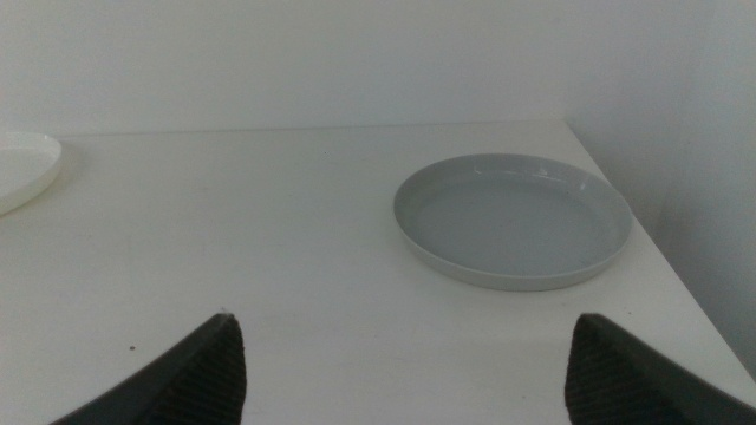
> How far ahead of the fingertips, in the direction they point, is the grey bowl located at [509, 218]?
Something like 31.3 centimeters.
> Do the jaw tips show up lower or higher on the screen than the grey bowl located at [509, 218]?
The jaw tips are lower in the photo.
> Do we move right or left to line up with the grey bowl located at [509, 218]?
Right, that's it.
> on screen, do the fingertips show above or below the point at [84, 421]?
The fingertips appear above the point at [84, 421] in the picture.
